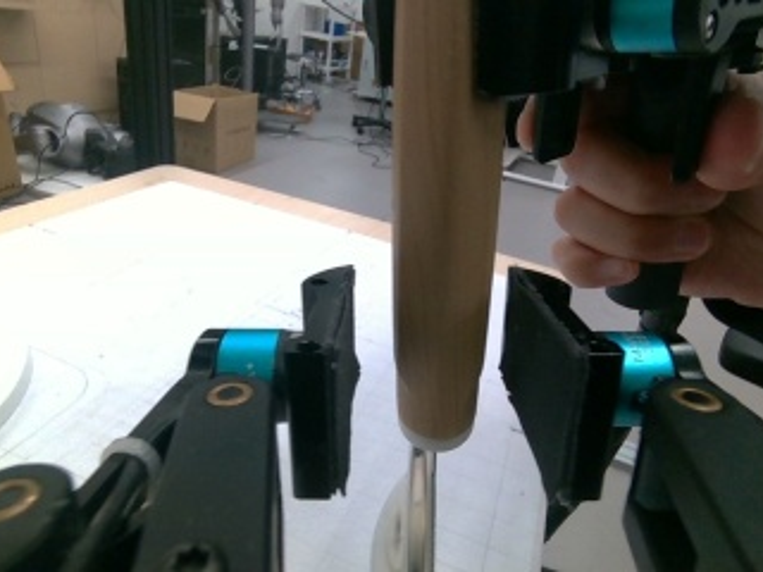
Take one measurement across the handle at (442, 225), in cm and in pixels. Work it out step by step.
Real size ≈ 1.7 cm
Edges: (394, 225), (494, 225)
Apparent size = 494 − 394 = 100 px
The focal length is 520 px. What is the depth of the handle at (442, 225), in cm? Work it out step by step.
Distance = focal length × real size ÷ apparent size = 520 × 1.7 ÷ 100 = 8.8 cm
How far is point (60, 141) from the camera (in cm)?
222.7
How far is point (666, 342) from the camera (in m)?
0.079
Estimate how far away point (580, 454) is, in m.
0.078
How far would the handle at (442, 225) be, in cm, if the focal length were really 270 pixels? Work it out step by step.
Distance = focal length × real size ÷ apparent size = 270 × 1.7 ÷ 100 = 4.6 cm
